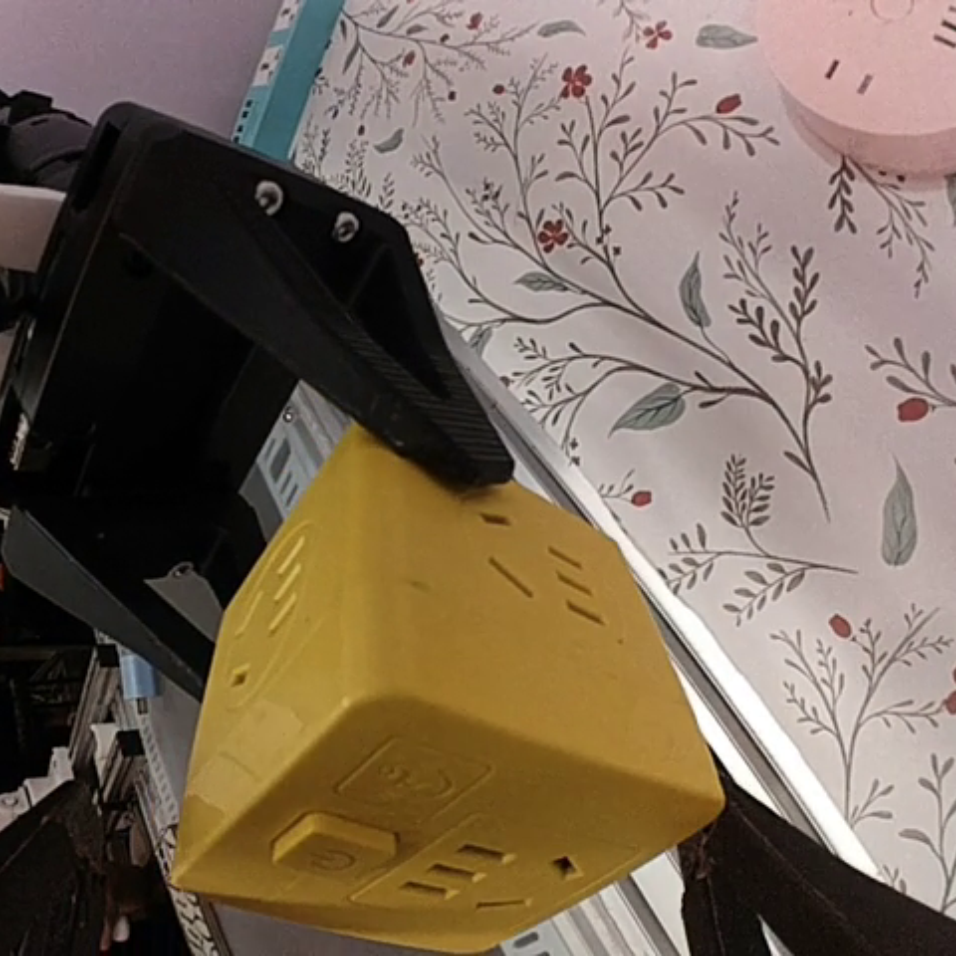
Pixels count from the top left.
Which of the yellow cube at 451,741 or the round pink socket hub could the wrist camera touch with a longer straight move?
the round pink socket hub
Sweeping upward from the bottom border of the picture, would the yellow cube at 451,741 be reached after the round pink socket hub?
no
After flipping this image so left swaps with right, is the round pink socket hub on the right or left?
left
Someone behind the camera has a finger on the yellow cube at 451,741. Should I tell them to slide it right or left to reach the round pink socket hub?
right
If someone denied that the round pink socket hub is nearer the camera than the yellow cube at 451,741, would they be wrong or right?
right
